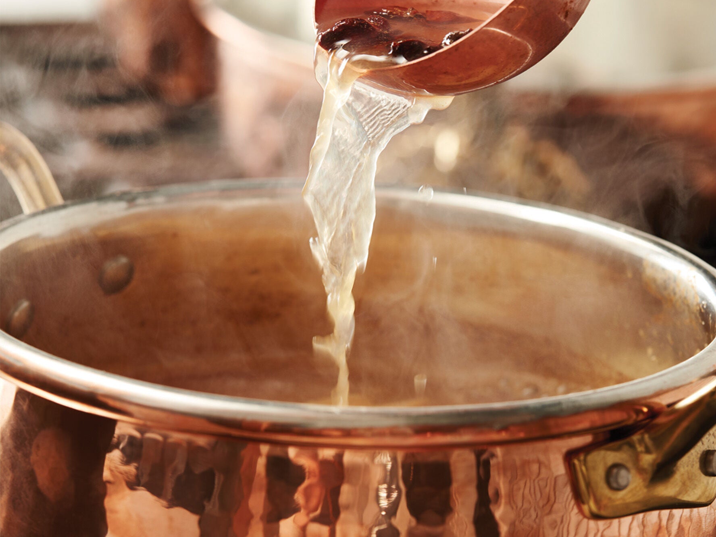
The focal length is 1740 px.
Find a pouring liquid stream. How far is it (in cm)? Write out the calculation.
Position in the image: (350, 180)
Edge pixels: (334, 403), (354, 26)
Size in pixels = sqrt((354 - 334)**2 + (403 - 26)**2) = 378 px
Real size ~ 12.6 cm
Depth = focal length * real size / size in pixels = 1740 * 12.6 / 378 = 58.0 cm
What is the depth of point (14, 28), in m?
0.942
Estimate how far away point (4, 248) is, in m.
0.537
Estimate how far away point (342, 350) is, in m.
0.588
